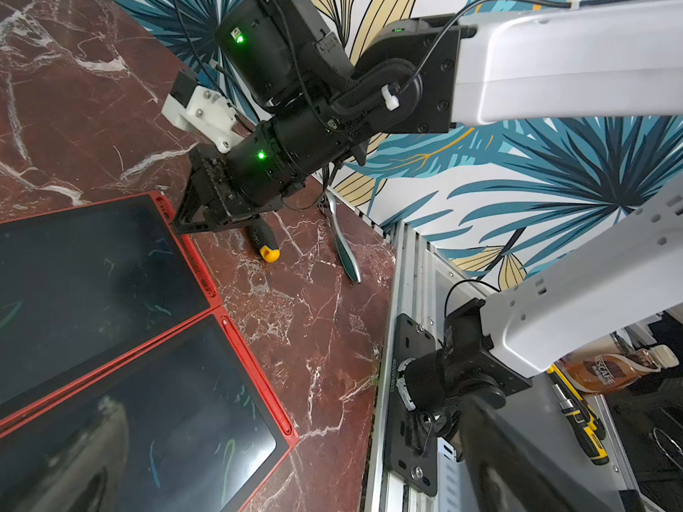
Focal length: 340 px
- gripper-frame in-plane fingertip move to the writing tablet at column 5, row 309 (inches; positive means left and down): (8.6, 3.2)
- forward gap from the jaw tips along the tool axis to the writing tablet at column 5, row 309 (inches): 5.4
